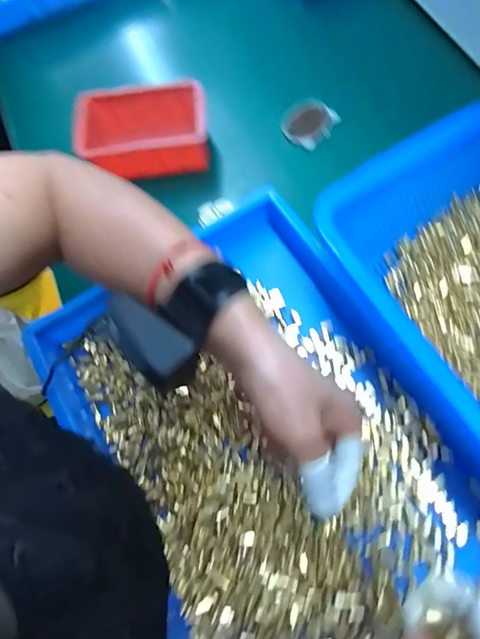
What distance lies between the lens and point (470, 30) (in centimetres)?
93.5

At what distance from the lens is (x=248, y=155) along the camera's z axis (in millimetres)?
1092

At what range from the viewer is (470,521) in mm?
285

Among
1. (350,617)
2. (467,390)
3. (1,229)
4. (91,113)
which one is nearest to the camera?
(1,229)

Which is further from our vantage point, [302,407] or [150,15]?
[150,15]

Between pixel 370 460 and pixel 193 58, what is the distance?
0.85 metres

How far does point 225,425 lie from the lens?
1.134 feet

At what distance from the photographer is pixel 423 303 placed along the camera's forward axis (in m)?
0.35

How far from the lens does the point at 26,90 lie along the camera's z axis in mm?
682

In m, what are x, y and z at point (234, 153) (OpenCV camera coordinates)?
(-0.003, -0.496, 1.073)

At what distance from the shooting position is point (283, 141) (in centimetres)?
109.7

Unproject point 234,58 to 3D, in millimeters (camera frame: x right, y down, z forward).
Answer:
(-4, -599, 819)

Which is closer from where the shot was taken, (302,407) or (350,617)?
(302,407)

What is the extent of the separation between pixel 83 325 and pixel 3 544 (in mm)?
248

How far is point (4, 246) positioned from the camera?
9.68 inches

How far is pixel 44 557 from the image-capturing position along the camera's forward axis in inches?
6.81

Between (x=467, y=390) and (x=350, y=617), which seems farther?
(x=467, y=390)

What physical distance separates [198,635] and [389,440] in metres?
0.22

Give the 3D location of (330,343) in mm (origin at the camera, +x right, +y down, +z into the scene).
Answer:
(93, 23, 351)

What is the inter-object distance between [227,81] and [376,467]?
3.008 feet

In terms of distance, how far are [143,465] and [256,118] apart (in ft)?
3.16

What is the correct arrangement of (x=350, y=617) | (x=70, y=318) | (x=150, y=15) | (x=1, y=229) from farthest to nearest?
1. (x=150, y=15)
2. (x=70, y=318)
3. (x=350, y=617)
4. (x=1, y=229)

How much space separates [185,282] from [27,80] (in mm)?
668
